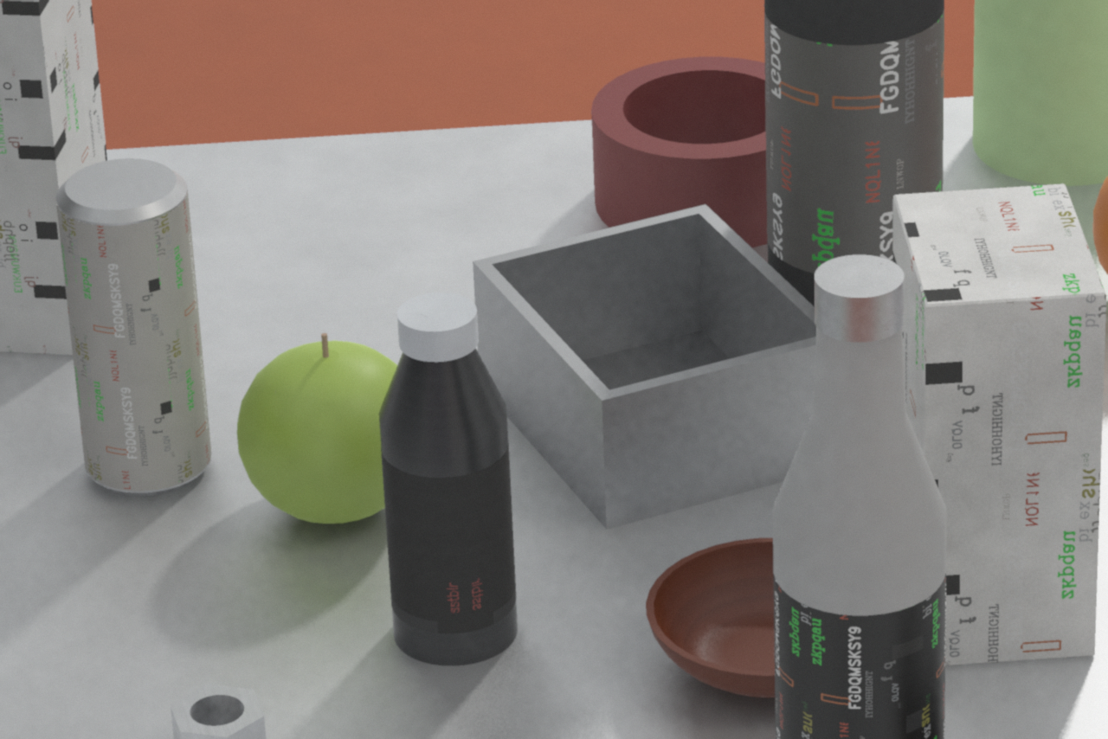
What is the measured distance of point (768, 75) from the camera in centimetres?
179.3

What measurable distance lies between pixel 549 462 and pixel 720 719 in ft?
0.656

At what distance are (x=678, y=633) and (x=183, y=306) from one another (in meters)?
0.251

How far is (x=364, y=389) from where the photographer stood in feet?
5.553

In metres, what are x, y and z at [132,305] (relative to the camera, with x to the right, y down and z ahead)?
(-0.169, -0.026, 1.703)

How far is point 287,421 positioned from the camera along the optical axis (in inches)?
66.45

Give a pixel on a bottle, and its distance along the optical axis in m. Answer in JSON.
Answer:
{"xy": [447, 490], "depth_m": 1.595}

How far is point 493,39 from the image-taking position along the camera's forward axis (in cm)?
357.7

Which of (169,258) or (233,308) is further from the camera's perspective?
(233,308)

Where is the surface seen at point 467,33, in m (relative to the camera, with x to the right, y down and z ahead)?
(-0.073, -0.285, 3.589)

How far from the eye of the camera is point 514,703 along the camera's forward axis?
1.611 metres

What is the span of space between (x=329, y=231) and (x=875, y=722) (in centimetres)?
55.8

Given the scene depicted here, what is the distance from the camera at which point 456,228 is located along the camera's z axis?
6.385 ft

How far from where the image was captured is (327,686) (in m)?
1.626

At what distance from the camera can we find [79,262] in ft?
5.577

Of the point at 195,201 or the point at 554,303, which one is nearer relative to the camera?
the point at 554,303

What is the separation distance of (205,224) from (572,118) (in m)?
1.500

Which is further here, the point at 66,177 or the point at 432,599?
the point at 66,177
